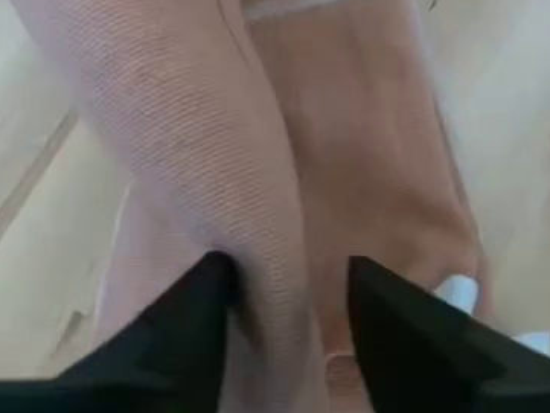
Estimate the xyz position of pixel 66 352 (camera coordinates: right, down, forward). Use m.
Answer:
(-0.086, 0.060, 0.198)

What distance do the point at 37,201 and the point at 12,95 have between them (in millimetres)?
48

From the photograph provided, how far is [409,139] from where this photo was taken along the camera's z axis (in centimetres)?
19.3

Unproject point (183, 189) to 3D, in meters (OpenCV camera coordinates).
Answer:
(-0.019, -0.004, 0.103)

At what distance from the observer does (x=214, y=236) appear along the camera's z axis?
0.340 feet

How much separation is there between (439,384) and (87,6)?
93 mm

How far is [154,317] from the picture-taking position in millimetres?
73

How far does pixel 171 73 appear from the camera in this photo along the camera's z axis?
100 mm

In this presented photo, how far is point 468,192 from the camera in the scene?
199 mm

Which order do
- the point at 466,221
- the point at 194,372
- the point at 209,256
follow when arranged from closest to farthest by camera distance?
the point at 194,372
the point at 209,256
the point at 466,221

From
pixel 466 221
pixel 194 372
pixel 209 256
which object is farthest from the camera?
pixel 466 221

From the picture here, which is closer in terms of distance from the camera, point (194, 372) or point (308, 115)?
point (194, 372)

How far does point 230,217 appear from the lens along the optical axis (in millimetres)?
102

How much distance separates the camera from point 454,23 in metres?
0.203

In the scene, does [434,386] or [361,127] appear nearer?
[434,386]

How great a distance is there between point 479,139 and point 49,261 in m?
0.182

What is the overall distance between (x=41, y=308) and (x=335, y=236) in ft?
0.407

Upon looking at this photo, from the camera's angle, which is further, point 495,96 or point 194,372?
point 495,96

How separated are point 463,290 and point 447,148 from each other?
54 millimetres

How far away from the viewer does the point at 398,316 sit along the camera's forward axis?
80 millimetres

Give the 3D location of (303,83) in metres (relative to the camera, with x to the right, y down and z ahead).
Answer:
(0.011, -0.049, 0.195)

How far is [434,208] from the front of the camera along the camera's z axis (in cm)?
18.9

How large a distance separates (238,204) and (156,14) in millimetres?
44
